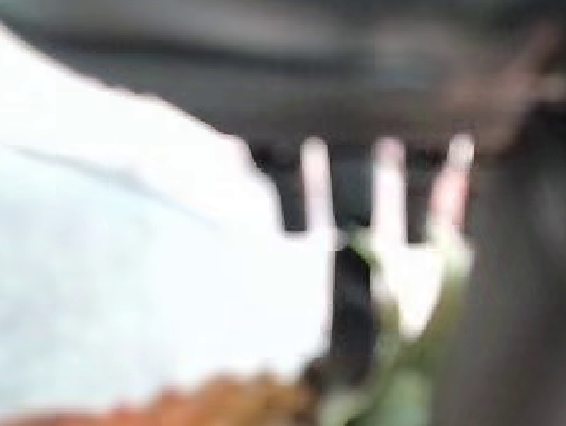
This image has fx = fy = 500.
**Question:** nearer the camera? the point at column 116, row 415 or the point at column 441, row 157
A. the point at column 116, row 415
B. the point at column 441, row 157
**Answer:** B.

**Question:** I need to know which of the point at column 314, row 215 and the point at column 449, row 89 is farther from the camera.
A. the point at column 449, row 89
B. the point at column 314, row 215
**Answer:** B.

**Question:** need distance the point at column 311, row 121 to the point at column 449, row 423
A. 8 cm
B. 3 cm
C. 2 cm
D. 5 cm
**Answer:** D.

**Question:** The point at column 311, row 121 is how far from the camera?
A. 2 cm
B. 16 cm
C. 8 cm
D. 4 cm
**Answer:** C.

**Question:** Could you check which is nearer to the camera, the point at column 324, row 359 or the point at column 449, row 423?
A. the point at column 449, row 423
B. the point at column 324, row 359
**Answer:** A.

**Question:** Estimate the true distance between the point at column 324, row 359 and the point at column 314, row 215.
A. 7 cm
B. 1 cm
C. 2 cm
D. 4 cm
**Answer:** D.

